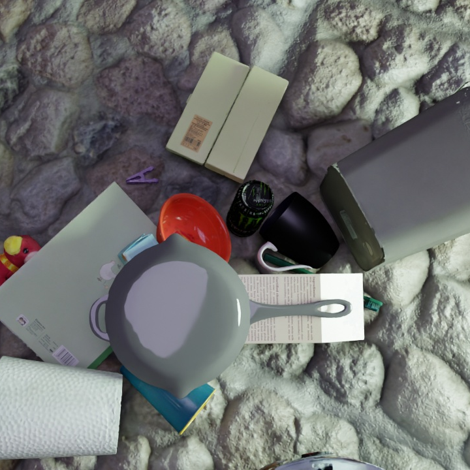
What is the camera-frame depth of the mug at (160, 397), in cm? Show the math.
Edges: (121, 367), (183, 432)
Real span across the line of sight ≈ 12.6 cm
Apparent span = √((183 − 121)² + (432 − 367)²) = 90 px
Focal length ≈ 600 px
Depth = focal length × real span ÷ apparent span = 600 × 12.6 ÷ 90 = 84.0 cm
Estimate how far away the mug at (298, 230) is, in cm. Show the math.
Edges: (273, 210), (331, 258)
Real span across the line of sight ≈ 11.1 cm
Apparent span = √((331 − 273)² + (258 − 210)²) = 75 px
Depth = focal length × real span ÷ apparent span = 600 × 11.1 ÷ 75 = 88.8 cm
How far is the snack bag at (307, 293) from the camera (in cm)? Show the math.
Edges: (239, 276), (362, 275)
Real span across the line of sight ≈ 17.7 cm
Apparent span = √((362 − 239)² + (276 − 275)²) = 123 px
Depth = focal length × real span ÷ apparent span = 600 × 17.7 ÷ 123 = 86.3 cm
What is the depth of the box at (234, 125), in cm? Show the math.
Edges: (256, 66), (208, 169)
Real span across the line of sight ≈ 17.7 cm
Apparent span = √((256 − 208)² + (169 − 66)²) = 114 px
Depth = focal length × real span ÷ apparent span = 600 × 17.7 ÷ 114 = 93.2 cm
